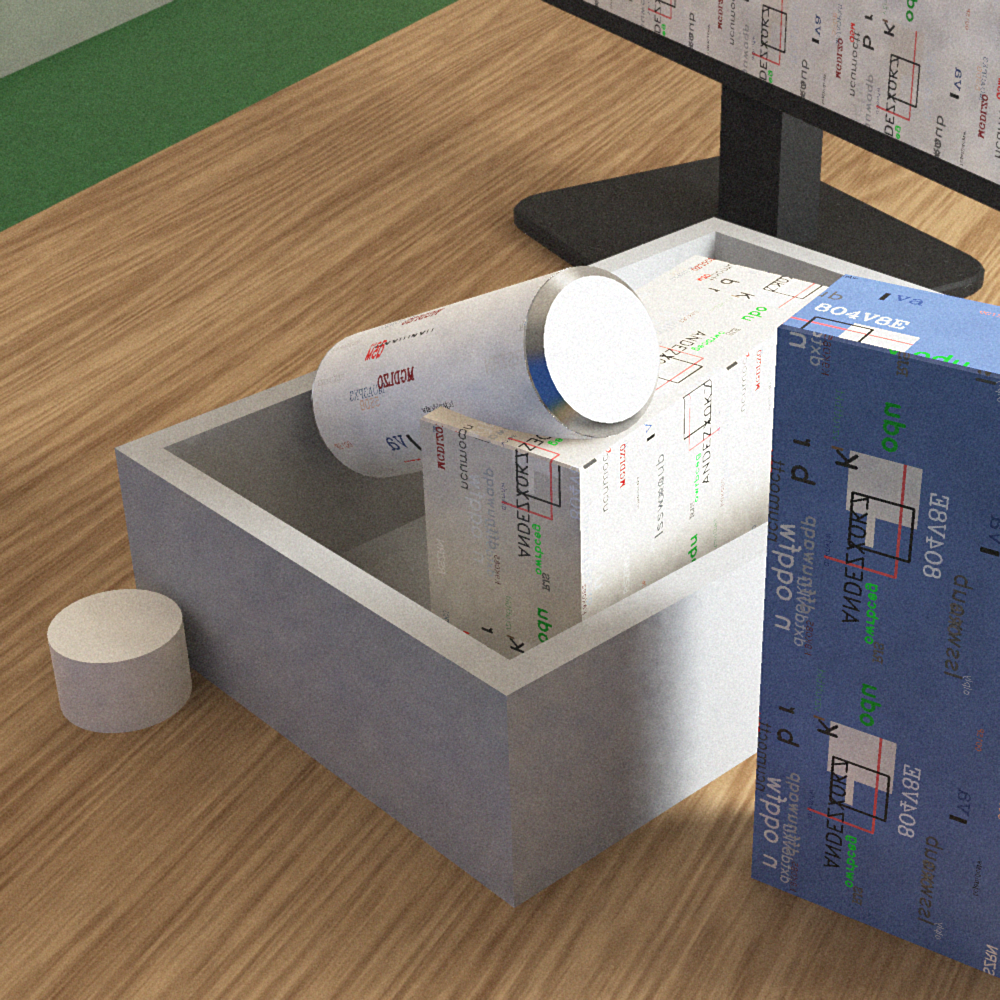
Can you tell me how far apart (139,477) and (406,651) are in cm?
14.2

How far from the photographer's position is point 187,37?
15.142 feet

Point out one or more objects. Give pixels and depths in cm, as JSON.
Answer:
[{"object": "can", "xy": [492, 369], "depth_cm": 55.6}, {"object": "cylinder", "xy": [120, 660], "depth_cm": 59.0}]

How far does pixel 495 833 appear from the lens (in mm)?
517

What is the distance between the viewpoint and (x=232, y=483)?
0.644m

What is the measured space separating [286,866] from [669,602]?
139 millimetres

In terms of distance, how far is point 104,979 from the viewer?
19.86 inches

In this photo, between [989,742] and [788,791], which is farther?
[788,791]

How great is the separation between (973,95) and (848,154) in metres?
0.333

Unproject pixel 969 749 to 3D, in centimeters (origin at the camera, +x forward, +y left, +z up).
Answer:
(46.6, -12.0, -6.4)

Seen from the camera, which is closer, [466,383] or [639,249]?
[466,383]

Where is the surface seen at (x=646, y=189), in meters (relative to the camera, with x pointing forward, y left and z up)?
(1.008, -0.081, 0.172)

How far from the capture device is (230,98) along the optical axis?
4.152 m

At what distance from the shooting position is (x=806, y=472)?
1.501ft

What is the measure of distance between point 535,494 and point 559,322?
0.054 meters

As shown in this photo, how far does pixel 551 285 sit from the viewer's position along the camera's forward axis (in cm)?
54.8

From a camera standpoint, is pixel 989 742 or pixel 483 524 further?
pixel 483 524

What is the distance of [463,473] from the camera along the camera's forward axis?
57.4cm
